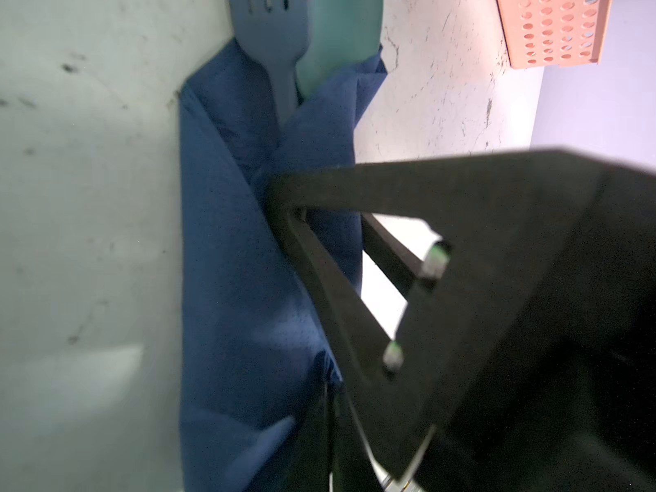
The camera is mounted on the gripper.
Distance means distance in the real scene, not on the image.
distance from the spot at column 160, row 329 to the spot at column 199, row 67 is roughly 6.9 cm
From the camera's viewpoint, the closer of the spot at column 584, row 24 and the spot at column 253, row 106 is the spot at column 253, row 106.
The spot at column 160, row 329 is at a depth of 7.9 cm.
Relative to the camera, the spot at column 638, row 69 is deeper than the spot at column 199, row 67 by 42.4 cm.
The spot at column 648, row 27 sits 49.3 cm from the camera.
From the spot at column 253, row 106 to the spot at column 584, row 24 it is 35.3 cm.
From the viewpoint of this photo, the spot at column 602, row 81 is 52.9 cm away.
